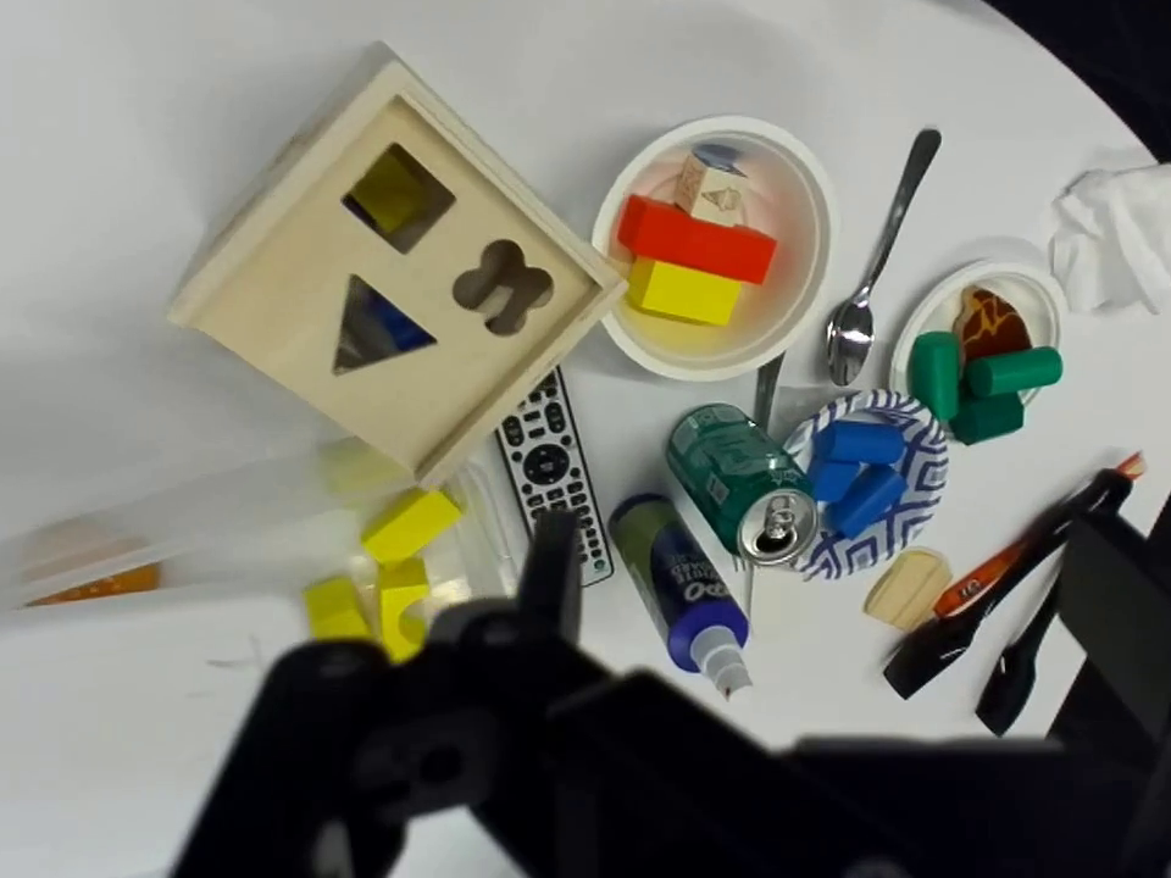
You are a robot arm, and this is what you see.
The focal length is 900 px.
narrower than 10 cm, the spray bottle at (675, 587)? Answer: Yes
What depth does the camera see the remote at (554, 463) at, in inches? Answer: About 22.8 in
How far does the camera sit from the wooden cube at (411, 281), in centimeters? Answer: About 38.4 cm
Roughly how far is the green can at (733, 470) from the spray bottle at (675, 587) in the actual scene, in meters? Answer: About 0.078 m
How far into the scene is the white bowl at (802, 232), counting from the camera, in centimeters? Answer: About 53.6 cm
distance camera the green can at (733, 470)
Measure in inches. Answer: About 21.2 in
